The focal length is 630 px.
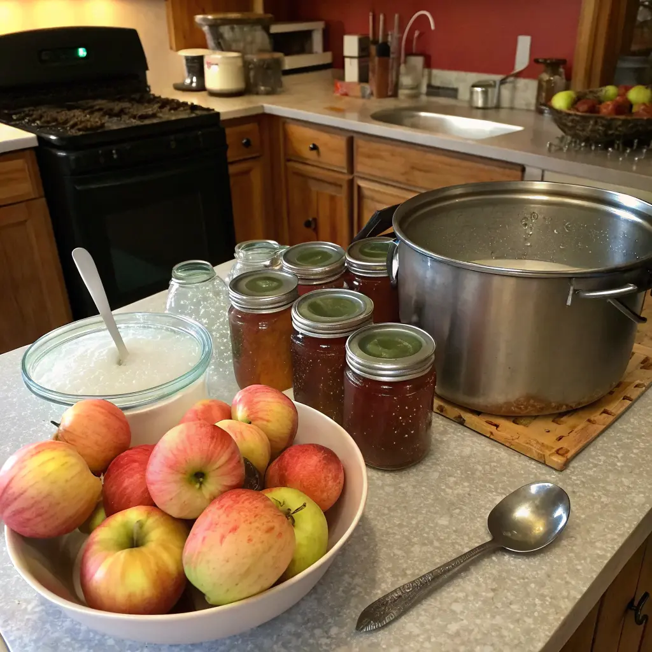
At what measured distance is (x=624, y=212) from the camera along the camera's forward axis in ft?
2.81

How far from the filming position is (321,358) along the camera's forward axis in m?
0.74

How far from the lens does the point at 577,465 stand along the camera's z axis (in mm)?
709

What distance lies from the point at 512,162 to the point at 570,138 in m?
0.21

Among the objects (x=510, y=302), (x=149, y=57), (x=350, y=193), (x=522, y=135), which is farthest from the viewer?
(x=149, y=57)

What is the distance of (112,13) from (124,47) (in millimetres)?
190

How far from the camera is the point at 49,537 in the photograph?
54cm

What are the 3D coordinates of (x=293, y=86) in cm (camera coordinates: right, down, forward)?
(-15, -112, 295)

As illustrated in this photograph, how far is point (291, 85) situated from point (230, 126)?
1.92ft

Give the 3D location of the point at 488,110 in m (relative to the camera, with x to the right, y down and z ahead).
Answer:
(0.63, -0.83, 2.45)

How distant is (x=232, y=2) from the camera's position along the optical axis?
299 cm

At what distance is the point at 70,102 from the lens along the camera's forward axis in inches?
100

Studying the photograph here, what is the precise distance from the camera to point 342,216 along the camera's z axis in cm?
253

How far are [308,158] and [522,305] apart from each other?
1994 millimetres

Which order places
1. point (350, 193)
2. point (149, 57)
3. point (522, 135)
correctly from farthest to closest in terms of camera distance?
point (149, 57) → point (350, 193) → point (522, 135)

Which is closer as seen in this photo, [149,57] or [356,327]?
[356,327]

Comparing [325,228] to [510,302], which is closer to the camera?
[510,302]

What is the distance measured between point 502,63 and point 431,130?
1.26 feet

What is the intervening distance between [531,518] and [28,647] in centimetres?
47

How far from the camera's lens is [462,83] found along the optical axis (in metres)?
2.66

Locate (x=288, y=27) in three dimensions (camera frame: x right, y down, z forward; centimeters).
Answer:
(-18, -141, 299)

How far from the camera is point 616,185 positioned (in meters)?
1.63

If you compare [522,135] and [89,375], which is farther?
[522,135]
